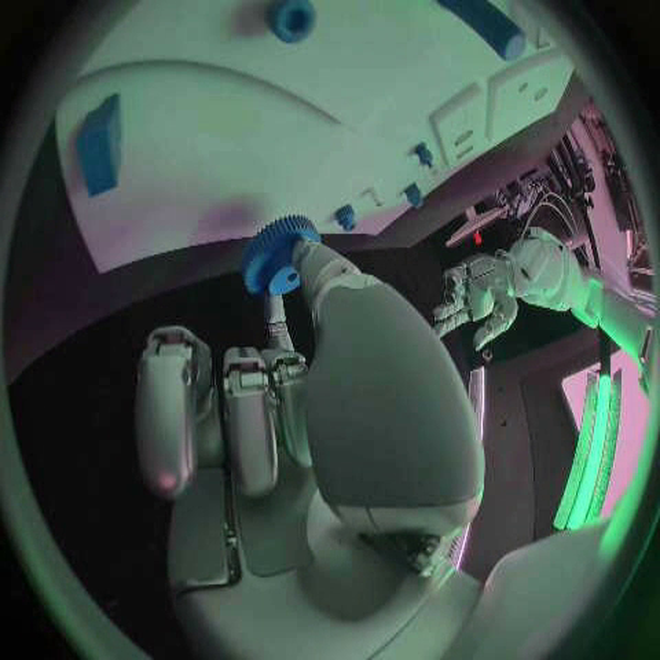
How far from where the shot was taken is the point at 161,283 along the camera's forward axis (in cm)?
13.5

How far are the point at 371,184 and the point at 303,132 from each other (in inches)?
4.49

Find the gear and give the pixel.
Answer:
(281, 256)

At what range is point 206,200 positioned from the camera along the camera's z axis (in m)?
0.095

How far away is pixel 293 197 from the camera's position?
0.462 feet

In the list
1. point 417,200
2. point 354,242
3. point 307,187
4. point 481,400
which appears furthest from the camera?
point 481,400

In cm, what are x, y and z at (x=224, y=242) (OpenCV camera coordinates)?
(-9.0, -6.4, 14.9)

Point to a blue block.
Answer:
(99, 143)

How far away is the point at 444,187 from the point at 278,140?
316mm

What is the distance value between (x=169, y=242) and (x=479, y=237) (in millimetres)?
2275

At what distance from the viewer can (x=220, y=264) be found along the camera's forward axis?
0.179 meters

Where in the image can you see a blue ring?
(290, 19)

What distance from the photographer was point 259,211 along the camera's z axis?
13.4cm

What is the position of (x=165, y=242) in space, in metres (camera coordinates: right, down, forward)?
(-0.113, -0.050, 0.099)

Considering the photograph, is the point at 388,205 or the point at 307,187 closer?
the point at 307,187

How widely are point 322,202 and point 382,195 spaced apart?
9.5 cm

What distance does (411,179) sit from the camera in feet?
0.638

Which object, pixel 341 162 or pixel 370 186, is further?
pixel 370 186

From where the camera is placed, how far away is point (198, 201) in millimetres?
91

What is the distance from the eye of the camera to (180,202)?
8.3 centimetres
